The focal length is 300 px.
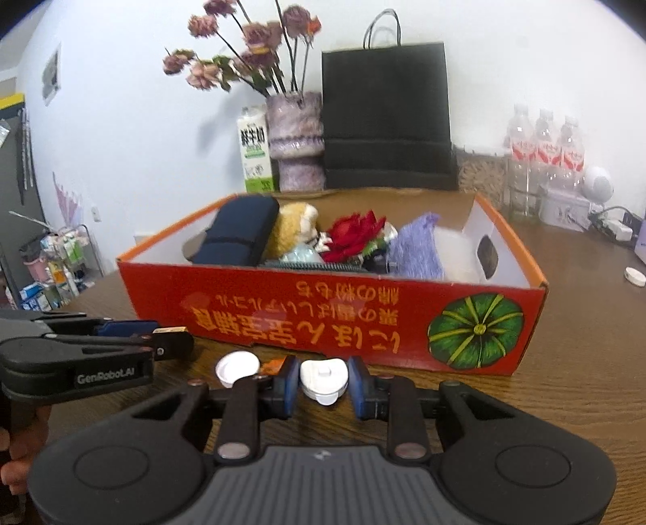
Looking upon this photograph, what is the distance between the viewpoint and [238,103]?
693 millimetres

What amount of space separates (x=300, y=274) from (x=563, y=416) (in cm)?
19.2

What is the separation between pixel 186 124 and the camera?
781mm

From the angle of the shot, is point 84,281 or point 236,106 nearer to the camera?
point 236,106

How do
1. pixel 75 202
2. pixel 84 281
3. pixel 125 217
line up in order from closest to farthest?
pixel 125 217 < pixel 75 202 < pixel 84 281

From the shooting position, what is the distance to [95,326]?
7.38 inches

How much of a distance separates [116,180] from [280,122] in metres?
0.97

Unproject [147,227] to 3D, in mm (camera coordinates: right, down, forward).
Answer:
(-745, -271, 1093)

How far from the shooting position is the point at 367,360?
0.19 m

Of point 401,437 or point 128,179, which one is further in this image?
point 128,179

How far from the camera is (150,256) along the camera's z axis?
0.847 ft

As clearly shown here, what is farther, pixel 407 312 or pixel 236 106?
pixel 236 106

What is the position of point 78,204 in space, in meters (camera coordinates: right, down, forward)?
(-1.439, -0.508, 1.266)

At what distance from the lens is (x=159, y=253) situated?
10.63 inches

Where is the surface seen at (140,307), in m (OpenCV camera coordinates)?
(-0.170, 0.014, 0.242)

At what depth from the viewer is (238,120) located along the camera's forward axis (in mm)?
611

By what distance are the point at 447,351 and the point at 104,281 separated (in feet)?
1.52

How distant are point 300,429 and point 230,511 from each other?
13.0 cm

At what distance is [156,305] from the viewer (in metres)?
0.23

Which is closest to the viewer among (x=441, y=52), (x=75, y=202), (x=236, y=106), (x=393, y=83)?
(x=441, y=52)

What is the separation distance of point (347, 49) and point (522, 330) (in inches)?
23.26

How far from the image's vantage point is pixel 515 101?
1.456 feet

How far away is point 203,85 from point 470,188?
1.887ft
